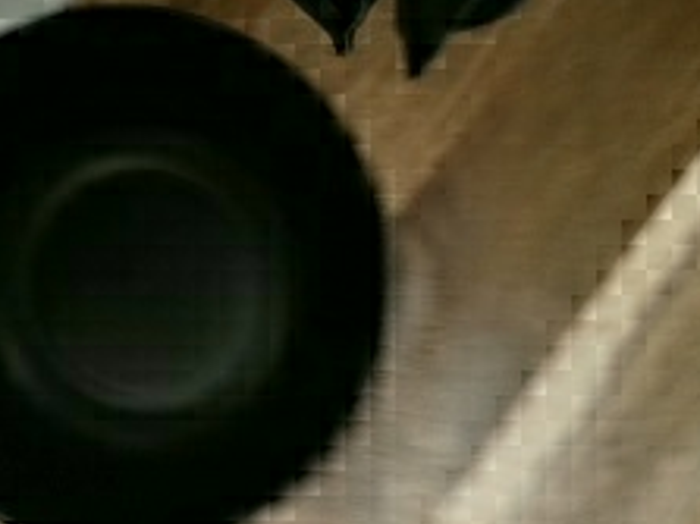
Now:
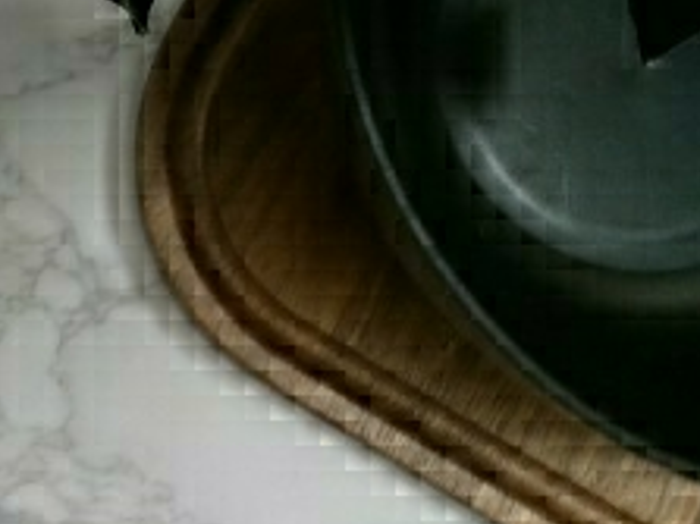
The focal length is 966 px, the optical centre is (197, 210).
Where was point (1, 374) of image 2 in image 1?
out of view
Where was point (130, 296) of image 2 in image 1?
out of view
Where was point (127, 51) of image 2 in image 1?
out of view
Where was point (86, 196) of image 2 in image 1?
out of view
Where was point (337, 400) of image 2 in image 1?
out of view
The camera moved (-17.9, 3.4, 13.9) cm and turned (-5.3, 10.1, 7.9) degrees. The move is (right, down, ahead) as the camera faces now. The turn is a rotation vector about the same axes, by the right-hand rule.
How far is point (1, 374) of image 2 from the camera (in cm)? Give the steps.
In image 1: out of view, so can't triangulate
Depth by eye: about 21.6 cm
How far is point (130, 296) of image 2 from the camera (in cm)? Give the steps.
In image 1: out of view, so can't triangulate
Depth by eye: about 21.9 cm
